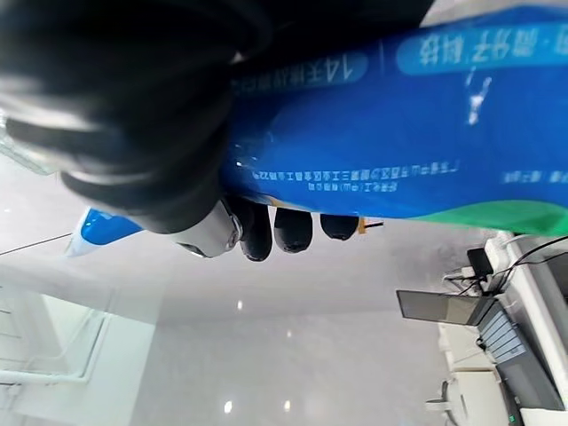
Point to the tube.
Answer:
[418, 133]

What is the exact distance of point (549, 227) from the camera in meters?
0.077

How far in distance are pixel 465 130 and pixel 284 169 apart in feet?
0.159

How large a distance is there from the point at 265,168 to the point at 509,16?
6.9cm

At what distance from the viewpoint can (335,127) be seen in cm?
7.6

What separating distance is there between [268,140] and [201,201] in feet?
0.090

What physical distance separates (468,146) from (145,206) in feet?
0.277

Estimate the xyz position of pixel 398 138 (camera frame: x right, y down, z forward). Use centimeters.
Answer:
(3.3, -2.3, 7.3)

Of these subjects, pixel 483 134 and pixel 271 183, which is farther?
pixel 271 183

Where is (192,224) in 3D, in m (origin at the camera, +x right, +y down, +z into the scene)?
(-0.025, -0.001, 0.088)

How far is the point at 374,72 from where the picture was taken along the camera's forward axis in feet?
0.220

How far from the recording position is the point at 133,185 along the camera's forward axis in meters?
0.068

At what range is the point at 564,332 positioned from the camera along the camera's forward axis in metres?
0.646

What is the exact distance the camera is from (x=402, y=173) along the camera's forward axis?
0.258ft

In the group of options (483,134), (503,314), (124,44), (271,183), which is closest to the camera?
(124,44)

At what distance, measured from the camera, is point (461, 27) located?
6.4cm

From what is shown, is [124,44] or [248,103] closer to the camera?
[124,44]

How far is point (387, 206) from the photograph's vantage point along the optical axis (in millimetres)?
85
